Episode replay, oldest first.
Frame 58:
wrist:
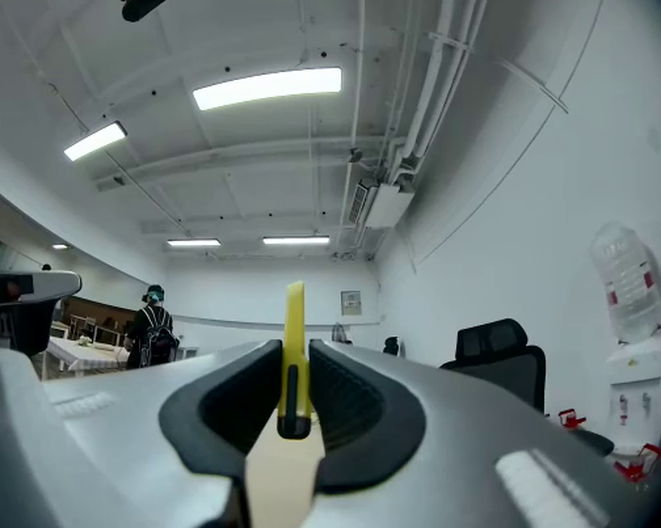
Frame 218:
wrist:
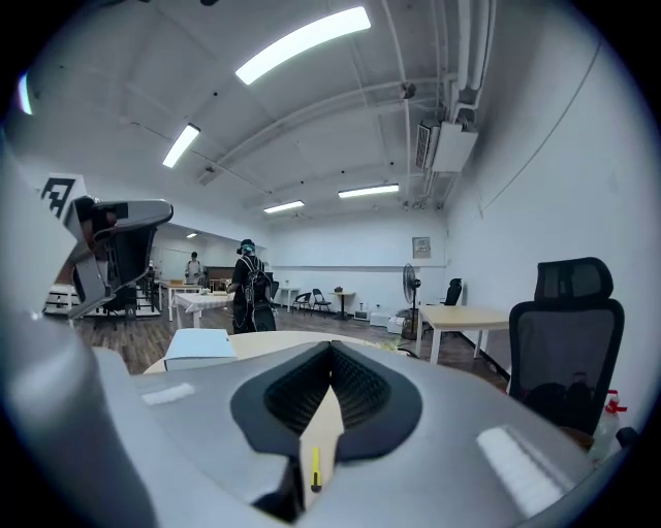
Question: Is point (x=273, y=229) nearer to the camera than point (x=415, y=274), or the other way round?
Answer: Point (x=415, y=274)

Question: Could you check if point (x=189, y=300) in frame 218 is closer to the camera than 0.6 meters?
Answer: Nope

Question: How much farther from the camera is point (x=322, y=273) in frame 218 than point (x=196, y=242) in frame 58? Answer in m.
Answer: 1.73 meters

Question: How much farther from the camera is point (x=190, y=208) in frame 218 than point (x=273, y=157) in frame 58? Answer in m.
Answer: 0.61 meters

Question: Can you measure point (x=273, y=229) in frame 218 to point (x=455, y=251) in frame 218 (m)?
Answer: Approximately 5.94 meters

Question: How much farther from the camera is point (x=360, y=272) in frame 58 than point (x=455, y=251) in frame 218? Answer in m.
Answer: 2.14 meters

